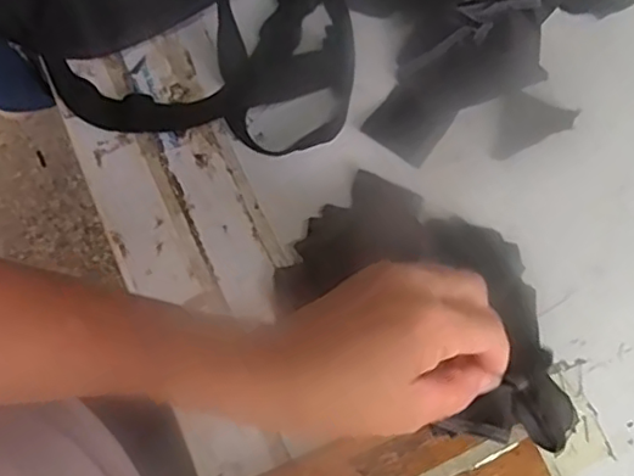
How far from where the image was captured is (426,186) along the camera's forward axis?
17.66 inches

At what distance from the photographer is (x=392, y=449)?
0.386 m

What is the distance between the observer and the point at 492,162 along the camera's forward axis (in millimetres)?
452

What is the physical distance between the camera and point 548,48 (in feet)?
1.535

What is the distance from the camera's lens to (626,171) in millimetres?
450

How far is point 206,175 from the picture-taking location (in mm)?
461

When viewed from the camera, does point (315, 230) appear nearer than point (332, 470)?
No

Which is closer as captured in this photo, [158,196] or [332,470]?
[332,470]

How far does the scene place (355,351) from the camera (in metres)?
0.273

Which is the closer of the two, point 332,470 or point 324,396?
point 324,396

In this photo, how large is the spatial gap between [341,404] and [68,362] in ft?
0.414

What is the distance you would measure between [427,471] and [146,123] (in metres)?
0.279

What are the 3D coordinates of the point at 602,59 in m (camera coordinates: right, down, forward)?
(0.199, -0.125, 0.472)

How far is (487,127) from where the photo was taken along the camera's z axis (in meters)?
0.460

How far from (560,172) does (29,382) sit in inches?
13.34

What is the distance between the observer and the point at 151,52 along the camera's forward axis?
1.616ft

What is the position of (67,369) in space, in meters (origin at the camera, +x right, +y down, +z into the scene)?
(-0.112, 0.059, 0.313)

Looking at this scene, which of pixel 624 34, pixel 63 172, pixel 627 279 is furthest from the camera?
pixel 63 172

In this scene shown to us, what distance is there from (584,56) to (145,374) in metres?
0.362

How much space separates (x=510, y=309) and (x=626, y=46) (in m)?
0.212

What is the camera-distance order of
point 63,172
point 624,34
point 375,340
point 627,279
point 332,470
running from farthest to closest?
1. point 63,172
2. point 624,34
3. point 627,279
4. point 332,470
5. point 375,340

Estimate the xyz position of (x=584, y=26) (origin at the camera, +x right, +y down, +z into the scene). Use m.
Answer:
(0.189, -0.149, 0.479)

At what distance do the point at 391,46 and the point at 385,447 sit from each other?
0.878 ft
